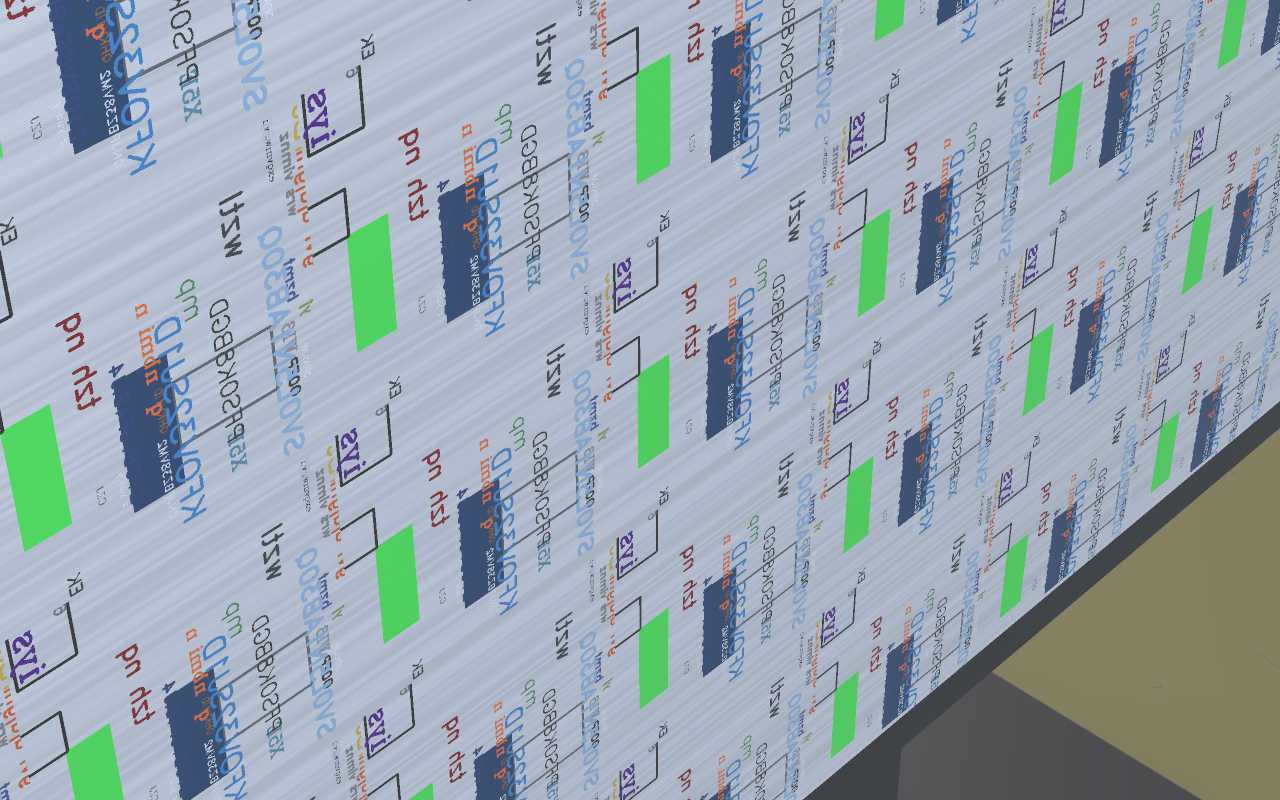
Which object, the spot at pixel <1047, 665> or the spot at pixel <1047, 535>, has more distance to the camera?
the spot at pixel <1047, 665>
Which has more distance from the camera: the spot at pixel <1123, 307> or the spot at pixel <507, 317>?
the spot at pixel <1123, 307>
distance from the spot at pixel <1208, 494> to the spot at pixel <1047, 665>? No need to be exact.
0.09 metres
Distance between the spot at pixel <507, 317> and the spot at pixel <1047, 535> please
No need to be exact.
0.21 metres
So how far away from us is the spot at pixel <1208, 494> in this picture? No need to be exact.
0.75 metres
